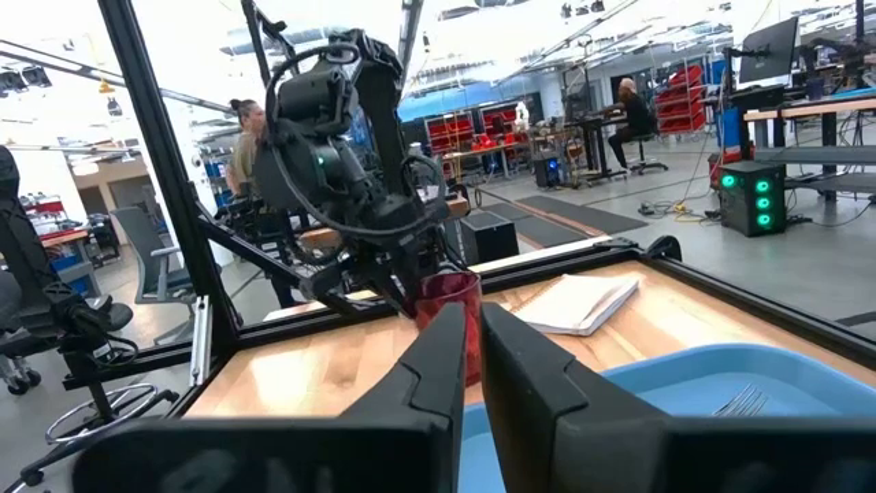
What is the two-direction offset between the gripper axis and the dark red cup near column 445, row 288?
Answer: Left: 0.2 centimetres, down: 16.4 centimetres
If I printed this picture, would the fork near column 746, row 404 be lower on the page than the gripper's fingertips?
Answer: Yes
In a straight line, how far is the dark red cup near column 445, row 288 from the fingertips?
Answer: Roughly 38.4 centimetres
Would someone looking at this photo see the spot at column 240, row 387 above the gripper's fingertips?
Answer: No
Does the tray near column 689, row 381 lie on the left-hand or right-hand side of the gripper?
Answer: Right
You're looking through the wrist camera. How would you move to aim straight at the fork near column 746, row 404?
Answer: Right: 24.7 centimetres, down: 20.0 centimetres
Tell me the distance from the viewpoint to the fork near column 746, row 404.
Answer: Roughly 36.9 centimetres
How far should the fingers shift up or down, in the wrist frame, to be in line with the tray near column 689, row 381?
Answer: Down: 21.2 centimetres
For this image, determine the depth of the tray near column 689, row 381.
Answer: Roughly 41.6 centimetres
